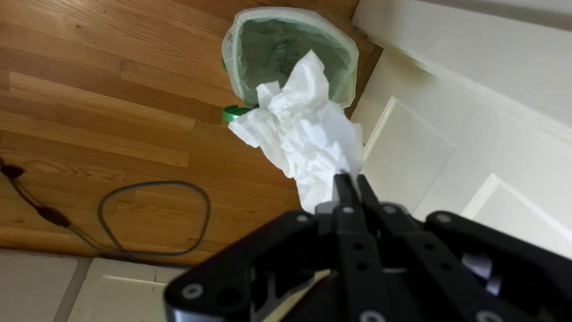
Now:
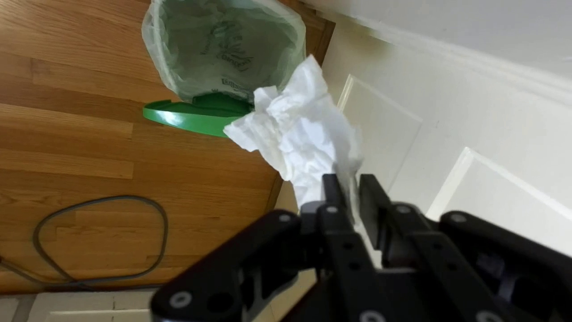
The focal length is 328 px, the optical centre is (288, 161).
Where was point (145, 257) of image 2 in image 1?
[186, 239]
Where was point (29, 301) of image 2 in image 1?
[86, 263]
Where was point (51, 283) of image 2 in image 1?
[106, 250]
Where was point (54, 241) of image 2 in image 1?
[113, 214]
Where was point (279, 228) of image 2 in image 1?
on the gripper
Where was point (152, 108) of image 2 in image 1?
[227, 111]
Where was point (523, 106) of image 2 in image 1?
[545, 144]
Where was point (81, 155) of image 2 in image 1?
[148, 142]
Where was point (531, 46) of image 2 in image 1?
[550, 99]
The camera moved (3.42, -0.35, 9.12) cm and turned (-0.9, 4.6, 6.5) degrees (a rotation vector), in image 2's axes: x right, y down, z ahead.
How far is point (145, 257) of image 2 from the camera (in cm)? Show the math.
Match in image 1: (186, 239)
Lens distortion: small
Without the rotation = (186, 239) rotated by (0.9, -4.6, -6.5) degrees = (166, 248)
Disparity in x = 166 - 145 = 21 px
Pixels from centre = 166 - 288 = -122 px
Depth = (focal length * move right - pixels from centre * move ahead) / disparity = (328 * 3.42 - (-122) * 9.12) / 21 = (1121.76 - (-1112.64)) / 21 = 2234.4 / 21 = 106.4 cm
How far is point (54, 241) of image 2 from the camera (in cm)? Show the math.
Match in image 1: (113, 214)
Lens distortion: small
Without the rotation = (113, 214) rotated by (0.9, -4.6, -6.5) degrees = (86, 233)
Disparity in x = 86 - 54 = 32 px
Pixels from centre = 86 - 288 = -202 px
Depth = (focal length * move right - pixels from centre * move ahead) / disparity = (328 * 3.42 - (-202) * 9.12) / 32 = (1121.76 - (-1842.24)) / 32 = 2964 / 32 = 92.6 cm
